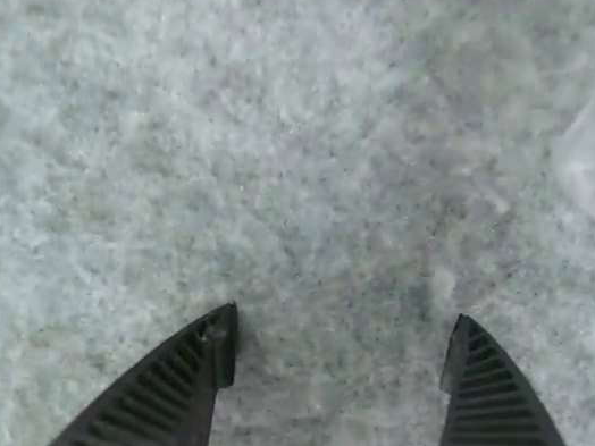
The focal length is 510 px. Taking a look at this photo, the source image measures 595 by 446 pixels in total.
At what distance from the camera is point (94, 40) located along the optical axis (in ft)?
0.376

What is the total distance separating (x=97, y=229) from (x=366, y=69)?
73 millimetres

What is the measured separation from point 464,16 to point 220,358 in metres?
0.098

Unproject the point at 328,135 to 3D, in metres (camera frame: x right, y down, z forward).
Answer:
(0.007, -0.021, 0.123)

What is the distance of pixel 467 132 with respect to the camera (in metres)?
0.128

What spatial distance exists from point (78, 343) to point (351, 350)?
66 mm

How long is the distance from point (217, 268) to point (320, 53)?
0.056 metres

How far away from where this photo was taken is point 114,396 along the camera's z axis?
0.092 m

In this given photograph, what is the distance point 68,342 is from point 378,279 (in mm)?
76

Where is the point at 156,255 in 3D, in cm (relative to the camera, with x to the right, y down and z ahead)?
(-3.3, 0.8, 12.0)

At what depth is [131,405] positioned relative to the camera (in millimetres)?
91

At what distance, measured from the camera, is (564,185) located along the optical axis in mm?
133

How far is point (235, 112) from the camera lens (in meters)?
0.120

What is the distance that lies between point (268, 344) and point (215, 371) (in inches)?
0.81

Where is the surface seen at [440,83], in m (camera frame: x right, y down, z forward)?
(0.034, -0.034, 0.126)

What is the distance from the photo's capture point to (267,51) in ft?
0.393

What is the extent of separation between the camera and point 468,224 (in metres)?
0.131

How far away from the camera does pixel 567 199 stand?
5.26 inches
